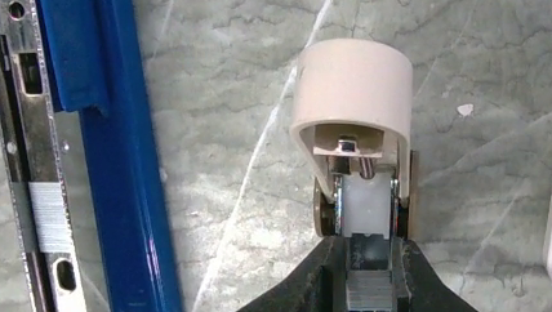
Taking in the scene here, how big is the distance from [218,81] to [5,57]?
5.3 centimetres

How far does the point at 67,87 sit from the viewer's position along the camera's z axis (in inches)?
6.13

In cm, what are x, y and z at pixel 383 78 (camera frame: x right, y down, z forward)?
(1.9, -1.4, 9.7)

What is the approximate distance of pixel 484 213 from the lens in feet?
0.531

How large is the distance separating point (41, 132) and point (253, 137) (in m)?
0.055

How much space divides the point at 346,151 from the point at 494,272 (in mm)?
90

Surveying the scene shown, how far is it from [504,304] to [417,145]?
0.195 feet

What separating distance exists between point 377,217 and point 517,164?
0.046 metres

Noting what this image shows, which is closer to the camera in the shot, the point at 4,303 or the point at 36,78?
the point at 36,78

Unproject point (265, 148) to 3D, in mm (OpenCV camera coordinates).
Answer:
(-3, -2, 175)

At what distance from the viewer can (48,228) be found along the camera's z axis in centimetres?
16.3

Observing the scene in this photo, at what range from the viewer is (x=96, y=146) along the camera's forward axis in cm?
17.5

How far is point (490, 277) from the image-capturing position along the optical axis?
0.166m

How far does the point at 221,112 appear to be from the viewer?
176 millimetres

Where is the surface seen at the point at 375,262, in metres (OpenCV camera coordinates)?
(0.028, 0.030, 0.154)

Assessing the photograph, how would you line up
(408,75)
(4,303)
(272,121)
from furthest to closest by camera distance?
1. (4,303)
2. (272,121)
3. (408,75)

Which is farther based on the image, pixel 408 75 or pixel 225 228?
pixel 225 228

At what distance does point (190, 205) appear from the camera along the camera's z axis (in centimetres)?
18.6

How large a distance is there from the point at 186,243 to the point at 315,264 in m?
0.078

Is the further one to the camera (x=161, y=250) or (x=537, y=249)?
(x=161, y=250)

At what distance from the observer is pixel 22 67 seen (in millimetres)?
157

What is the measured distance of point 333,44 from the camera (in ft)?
0.324

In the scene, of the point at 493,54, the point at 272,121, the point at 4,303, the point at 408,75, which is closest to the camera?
the point at 408,75
